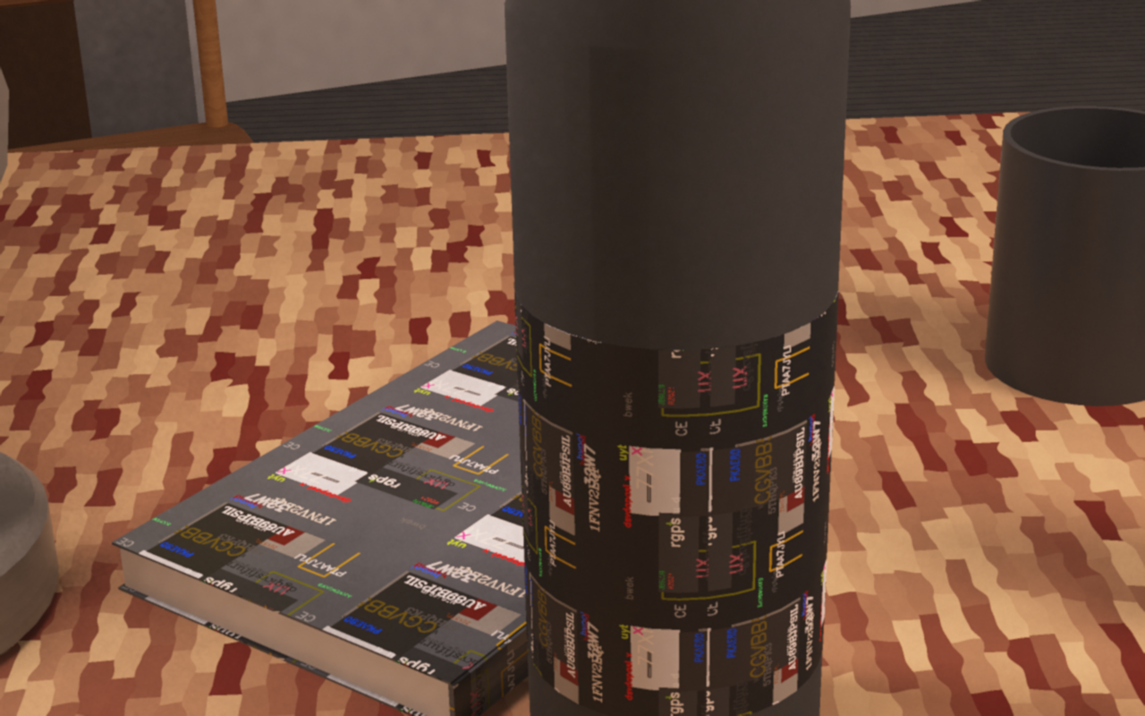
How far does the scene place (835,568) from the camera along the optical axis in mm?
673

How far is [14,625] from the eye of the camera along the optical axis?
0.632 m

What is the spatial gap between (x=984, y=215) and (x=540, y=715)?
50.8cm

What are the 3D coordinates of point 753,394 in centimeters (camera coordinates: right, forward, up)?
(4.6, 48.7, -0.9)

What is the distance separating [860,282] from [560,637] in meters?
0.412

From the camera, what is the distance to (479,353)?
2.605 ft

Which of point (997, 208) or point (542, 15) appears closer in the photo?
point (542, 15)

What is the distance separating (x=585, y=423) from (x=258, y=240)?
0.505 m

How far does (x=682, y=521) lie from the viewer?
49.9cm

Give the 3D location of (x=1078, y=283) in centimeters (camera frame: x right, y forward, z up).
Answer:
(20.3, 76.2, 3.0)

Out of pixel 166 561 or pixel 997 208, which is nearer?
pixel 166 561

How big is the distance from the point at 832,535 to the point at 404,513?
6.14 inches

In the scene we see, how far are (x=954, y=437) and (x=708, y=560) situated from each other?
28.2cm

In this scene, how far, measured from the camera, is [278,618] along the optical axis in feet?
2.051

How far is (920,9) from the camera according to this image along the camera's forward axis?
4.569 m

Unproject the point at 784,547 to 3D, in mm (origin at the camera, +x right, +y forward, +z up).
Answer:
(57, 514, -51)

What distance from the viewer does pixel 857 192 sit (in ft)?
3.316

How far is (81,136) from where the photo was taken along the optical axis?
11.839 feet

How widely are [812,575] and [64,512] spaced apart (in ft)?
1.056

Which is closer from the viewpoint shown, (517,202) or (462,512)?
(517,202)

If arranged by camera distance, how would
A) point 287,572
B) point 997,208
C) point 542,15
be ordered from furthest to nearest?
point 997,208, point 287,572, point 542,15

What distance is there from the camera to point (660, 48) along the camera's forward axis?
44.4cm

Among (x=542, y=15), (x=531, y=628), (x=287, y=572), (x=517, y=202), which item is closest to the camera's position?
(x=542, y=15)
